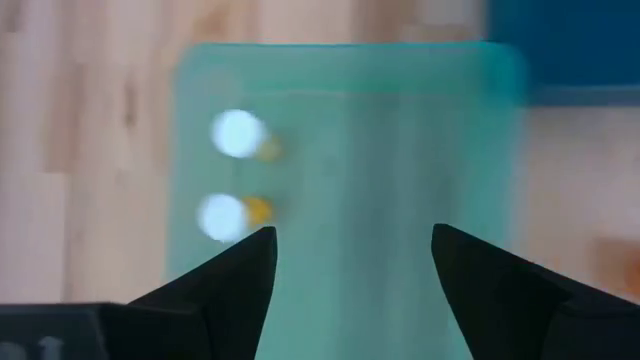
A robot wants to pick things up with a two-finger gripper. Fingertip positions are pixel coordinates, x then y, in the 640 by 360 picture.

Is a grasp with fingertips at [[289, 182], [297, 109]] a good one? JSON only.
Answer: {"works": false, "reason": "slips"}

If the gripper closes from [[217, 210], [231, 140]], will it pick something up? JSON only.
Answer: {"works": false, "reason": "finger_hits_object"}

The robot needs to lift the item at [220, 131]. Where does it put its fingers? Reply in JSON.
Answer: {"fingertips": [[238, 175], [269, 107]]}

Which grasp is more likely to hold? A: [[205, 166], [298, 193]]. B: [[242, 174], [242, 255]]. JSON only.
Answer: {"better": "B", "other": "slips"}

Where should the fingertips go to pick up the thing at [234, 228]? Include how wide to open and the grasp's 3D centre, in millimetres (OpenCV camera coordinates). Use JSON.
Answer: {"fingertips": [[234, 177], [249, 250]], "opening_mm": 48, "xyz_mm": [-52, 20, 210]}

